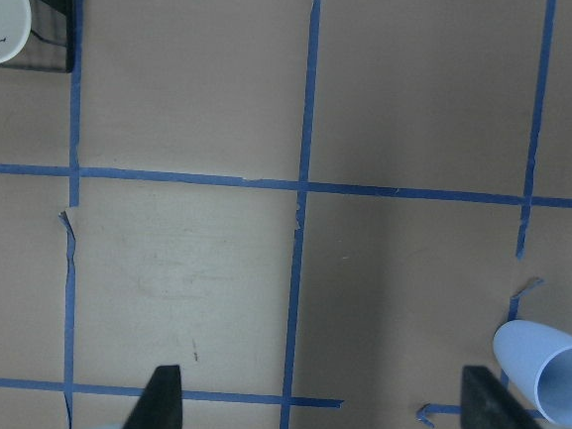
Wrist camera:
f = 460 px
Query: Find the distance between the point at x=513, y=321 and the camera. (in metres) Number only.
Result: 0.502
Query: The point at x=120, y=124 — depth (metres)? Number only.
Result: 0.476
Query: camera to the point at x=143, y=384 distance pls
(in metres) Number only.
Result: 0.508
Query: The point at x=241, y=139 — depth (metres)? Number only.
Result: 0.480
Query: Any idea how far the point at x=339, y=361 is from the point at x=516, y=347 (metres)? Number only.
Result: 0.181
Query: Camera distance of the point at x=339, y=361 (metres)? Number only.
Result: 0.509
Query: distance from camera to the point at x=172, y=102 (metres)? Number only.
Result: 0.474
Query: Depth reading at the point at x=516, y=347 (metres)? Number only.
Result: 0.460
